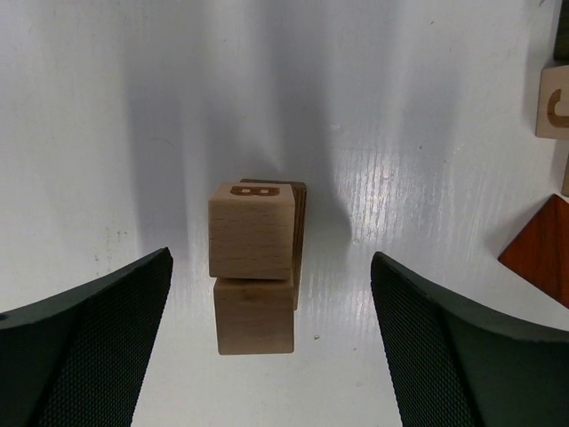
Q: From the camera's view, to catch the light tan cube at pixel [554, 92] before it topples sideways into the brown block at pixel [252, 215], put the support on its left or right side?
A: Left.
Q: For someone standing across from the camera and looking straight back at it, is the light tan cube at pixel [554, 92] to the right or left of the brown block at pixel [252, 215]?
A: Left.
Q: With image rows numbered from the top starting at zero, is the row number of the brown block at pixel [252, 215] larger than that of the light tan cube at pixel [554, 92]?
A: Yes.
